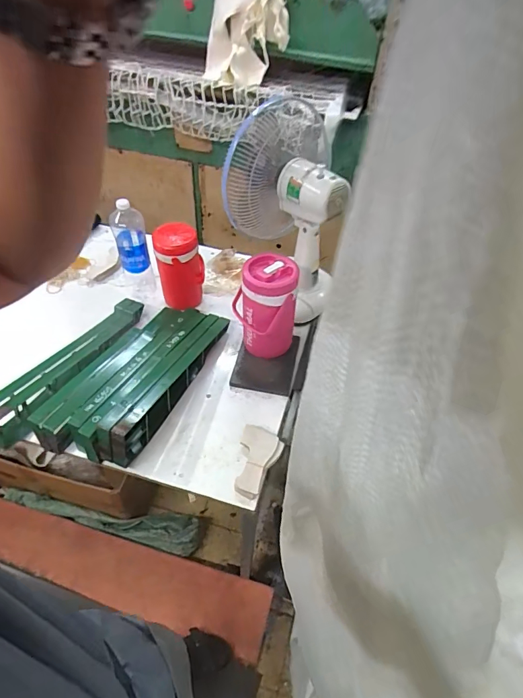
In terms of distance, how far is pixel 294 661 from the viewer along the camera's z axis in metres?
1.231

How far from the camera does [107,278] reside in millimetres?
1323

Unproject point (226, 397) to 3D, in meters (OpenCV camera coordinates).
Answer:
(-0.088, 0.122, 1.068)

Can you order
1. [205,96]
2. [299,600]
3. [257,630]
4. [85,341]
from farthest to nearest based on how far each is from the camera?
[205,96], [299,600], [257,630], [85,341]

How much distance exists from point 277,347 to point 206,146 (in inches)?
62.97

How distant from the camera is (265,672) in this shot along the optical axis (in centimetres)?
126.6

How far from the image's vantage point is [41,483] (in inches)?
57.74

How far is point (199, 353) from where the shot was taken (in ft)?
3.536

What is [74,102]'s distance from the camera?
15.7 cm

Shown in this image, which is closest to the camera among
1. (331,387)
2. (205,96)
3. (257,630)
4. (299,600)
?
(331,387)

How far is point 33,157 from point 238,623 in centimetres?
139.0

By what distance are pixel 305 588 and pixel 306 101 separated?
2.031 meters

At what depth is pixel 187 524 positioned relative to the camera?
1.449 meters

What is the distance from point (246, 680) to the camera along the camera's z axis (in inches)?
45.75

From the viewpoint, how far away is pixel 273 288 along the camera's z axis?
96.9 centimetres

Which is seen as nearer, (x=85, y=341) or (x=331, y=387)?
(x=331, y=387)

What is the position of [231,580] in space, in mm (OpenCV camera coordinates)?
(-95, 733, 1333)

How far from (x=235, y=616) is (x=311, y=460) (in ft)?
3.947

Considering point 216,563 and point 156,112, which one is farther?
point 156,112

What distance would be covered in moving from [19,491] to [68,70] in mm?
1690

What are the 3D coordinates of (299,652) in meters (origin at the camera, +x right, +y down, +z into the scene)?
(0.112, 0.896, 1.243)

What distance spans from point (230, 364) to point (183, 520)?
0.673 m

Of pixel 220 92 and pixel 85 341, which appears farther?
pixel 220 92
